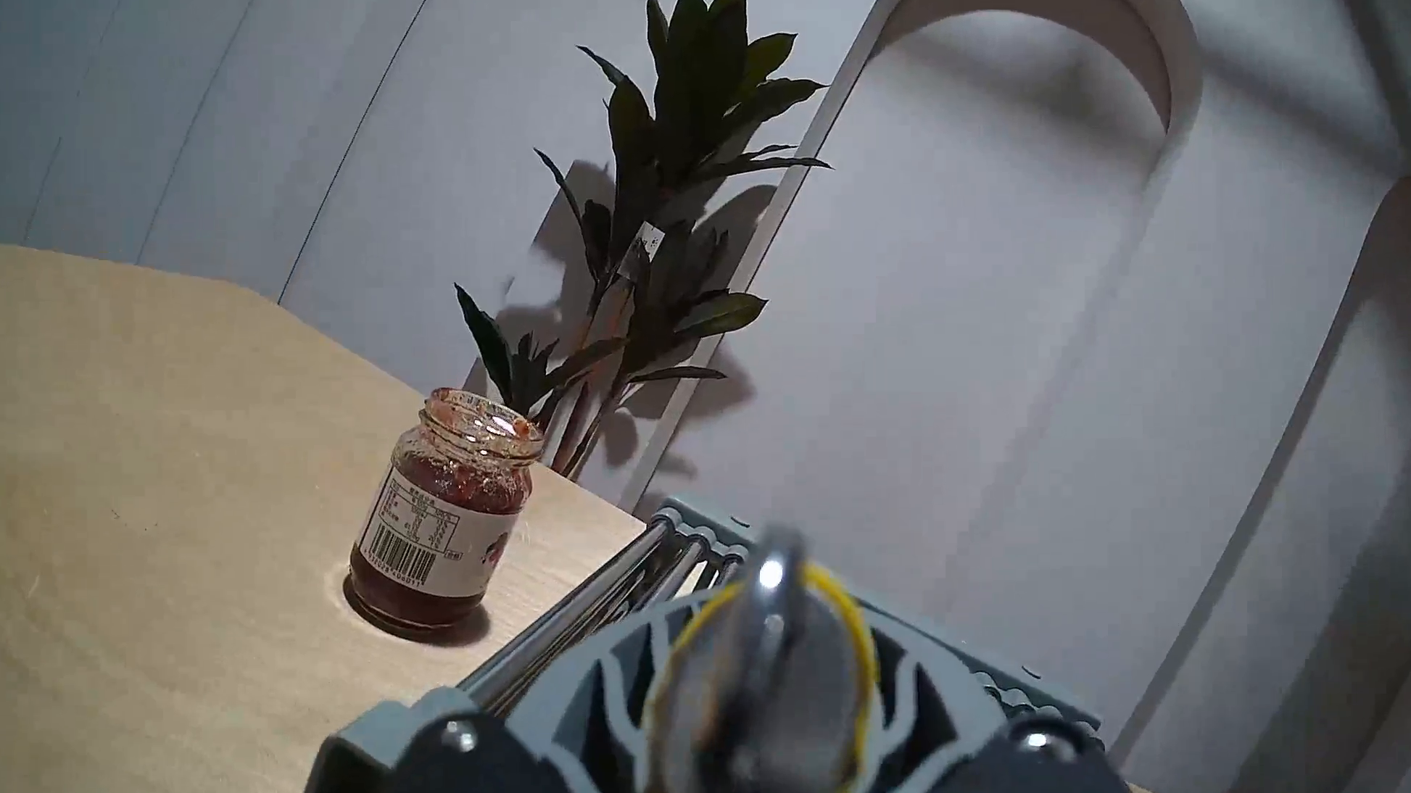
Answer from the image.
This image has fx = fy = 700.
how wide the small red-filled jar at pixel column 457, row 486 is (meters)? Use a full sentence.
To grasp the small red-filled jar at pixel column 457, row 486, the gripper must open about 0.053 meters.
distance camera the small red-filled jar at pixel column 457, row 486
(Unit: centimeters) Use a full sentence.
The estimated depth of the small red-filled jar at pixel column 457, row 486 from the camera is 26.6 centimeters.
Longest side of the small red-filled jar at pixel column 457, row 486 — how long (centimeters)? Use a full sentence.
The longest side of the small red-filled jar at pixel column 457, row 486 is approximately 10.0 centimeters.
